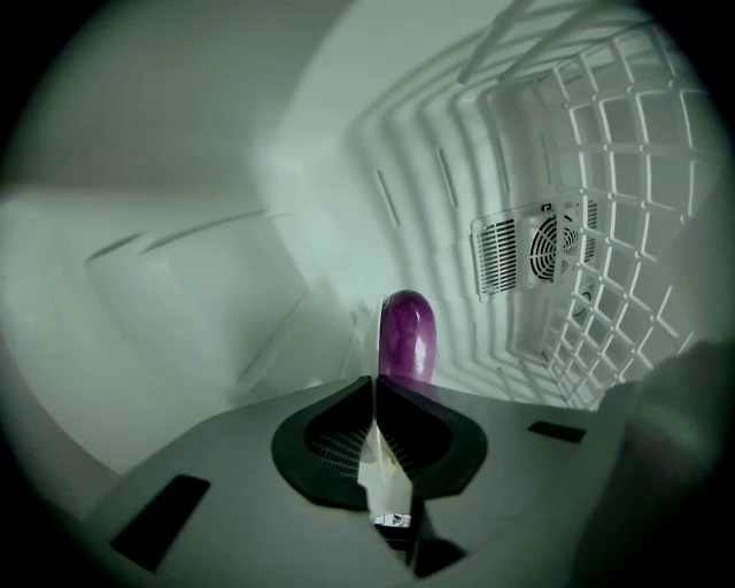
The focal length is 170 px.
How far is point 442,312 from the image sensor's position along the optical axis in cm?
21.1

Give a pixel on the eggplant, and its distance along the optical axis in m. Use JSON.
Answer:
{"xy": [408, 334], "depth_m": 0.123}

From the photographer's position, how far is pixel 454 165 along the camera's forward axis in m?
0.127

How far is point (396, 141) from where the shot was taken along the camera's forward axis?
12.1 centimetres

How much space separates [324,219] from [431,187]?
10.5 cm

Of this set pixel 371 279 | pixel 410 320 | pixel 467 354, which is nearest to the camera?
pixel 410 320

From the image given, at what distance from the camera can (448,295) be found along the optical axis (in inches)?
7.81

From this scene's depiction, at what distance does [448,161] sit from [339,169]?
0.098m

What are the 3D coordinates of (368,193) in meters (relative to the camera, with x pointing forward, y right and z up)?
(0.147, -0.001, 0.091)

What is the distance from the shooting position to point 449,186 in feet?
0.451

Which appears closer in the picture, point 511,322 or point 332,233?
point 332,233

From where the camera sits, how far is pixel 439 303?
0.205 meters

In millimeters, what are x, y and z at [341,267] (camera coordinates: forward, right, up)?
(182, -29, 27)

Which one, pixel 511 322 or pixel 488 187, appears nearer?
pixel 488 187

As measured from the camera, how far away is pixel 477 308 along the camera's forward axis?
8.04 inches

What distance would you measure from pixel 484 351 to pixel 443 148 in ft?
0.927

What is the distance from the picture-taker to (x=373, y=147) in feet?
0.411

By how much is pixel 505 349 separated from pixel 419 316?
232mm
